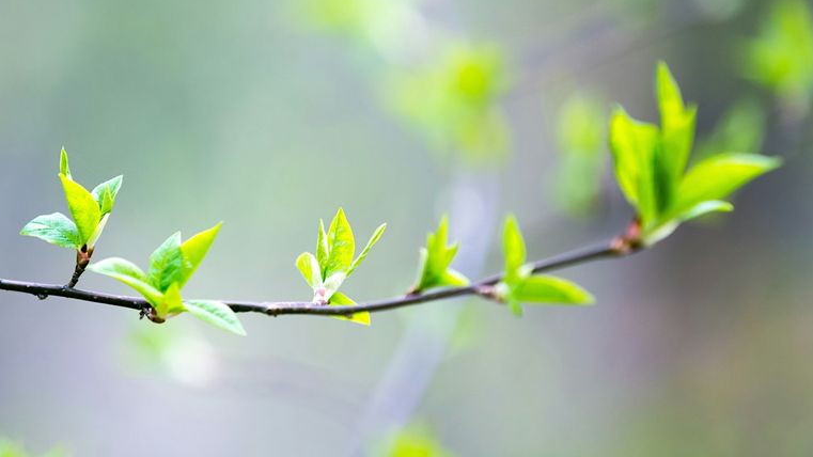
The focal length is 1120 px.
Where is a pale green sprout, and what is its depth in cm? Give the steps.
Position in the image: (669, 169)
Endpoints: (618, 106), (714, 211)
Span in the image = sqrt((714 - 618)**2 + (211 - 106)**2) = 142 px
True span ~ 2.7 cm
Distance = focal length * true span / span in the image = 1120 * 2.7 / 142 = 21.3 cm
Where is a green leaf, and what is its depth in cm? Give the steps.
Position in the image: (673, 132)
Endpoints: (667, 65), (667, 206)
Span in the image = 206 - 65 = 141 px
True span ~ 2.6 cm
Distance = focal length * true span / span in the image = 1120 * 2.6 / 141 = 20.7 cm
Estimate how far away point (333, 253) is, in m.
0.20
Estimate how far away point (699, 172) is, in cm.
21.1
